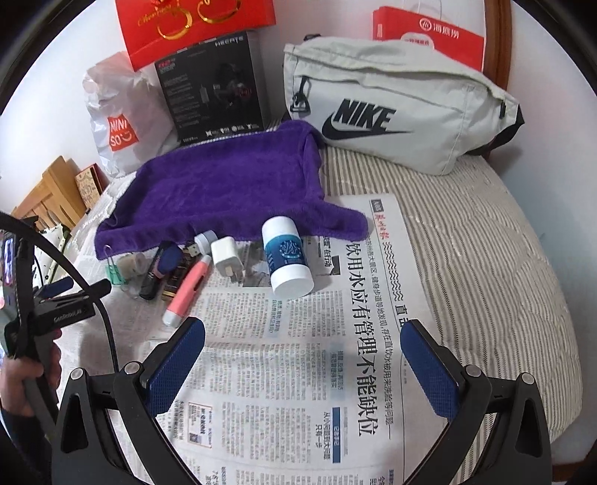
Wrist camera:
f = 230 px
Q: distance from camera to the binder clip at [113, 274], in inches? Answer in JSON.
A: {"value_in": 9.0}
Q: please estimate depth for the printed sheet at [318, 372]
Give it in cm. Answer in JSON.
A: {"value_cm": 16.1}
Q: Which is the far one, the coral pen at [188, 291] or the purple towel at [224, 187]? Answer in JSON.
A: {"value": "purple towel"}
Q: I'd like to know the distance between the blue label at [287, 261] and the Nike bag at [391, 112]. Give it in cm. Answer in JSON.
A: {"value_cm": 25.7}
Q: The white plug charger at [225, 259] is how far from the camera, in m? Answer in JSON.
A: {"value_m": 0.211}
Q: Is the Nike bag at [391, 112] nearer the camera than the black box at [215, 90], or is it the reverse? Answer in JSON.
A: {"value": "Nike bag"}
